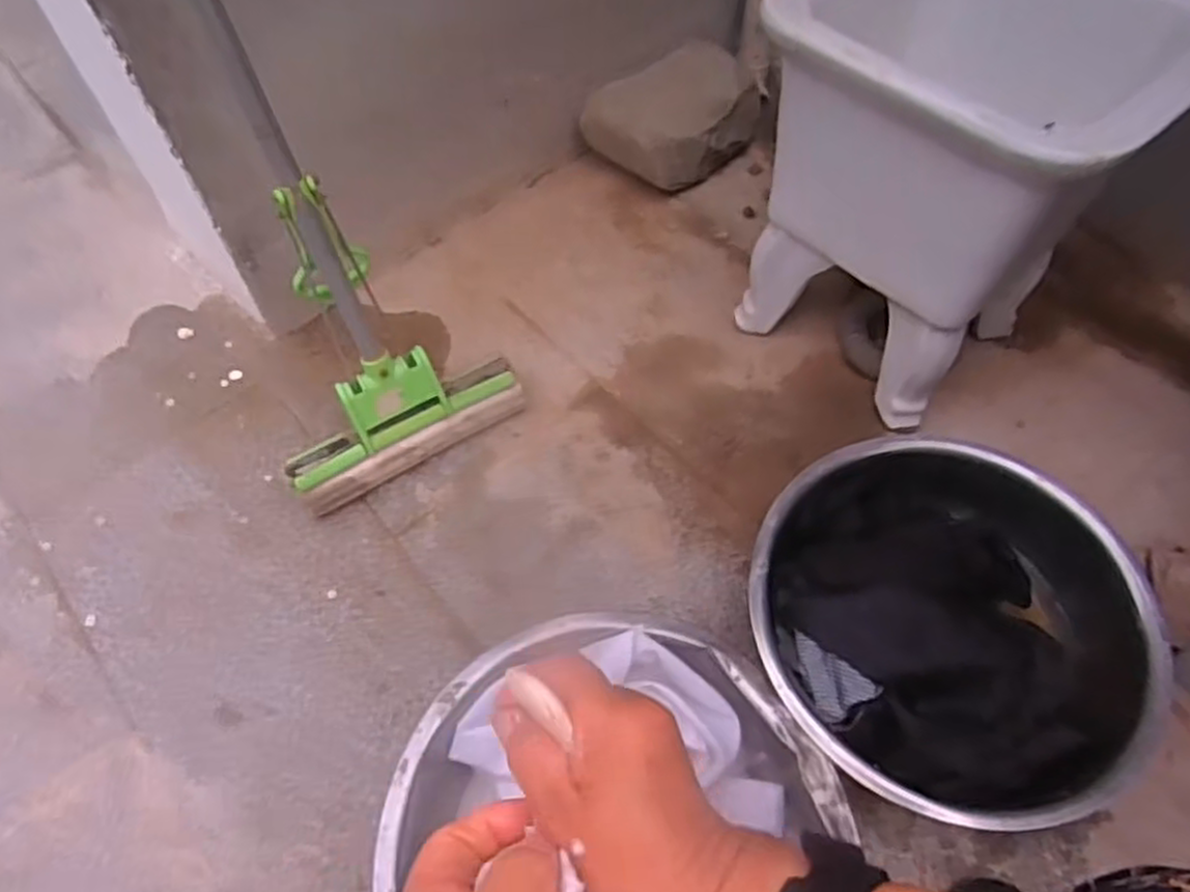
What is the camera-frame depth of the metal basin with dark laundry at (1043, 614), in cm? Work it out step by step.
Edge pixels: (749, 627), (1165, 627)
True size across the line of sight ≈ 37.2 cm
Size in pixels = 1165 − 749 = 416 px
Focal length ≈ 790 px
Distance = focal length × true size ÷ size in pixels = 790 × 37.2 ÷ 416 = 70.6 cm
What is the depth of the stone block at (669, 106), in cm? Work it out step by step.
Edge pixels: (589, 147), (743, 70)
True size across the line of sight ≈ 24.7 cm
Size in pixels = √((743 − 589)² + (147 − 70)²) = 172 px
Distance = focal length × true size ÷ size in pixels = 790 × 24.7 ÷ 172 = 113.4 cm
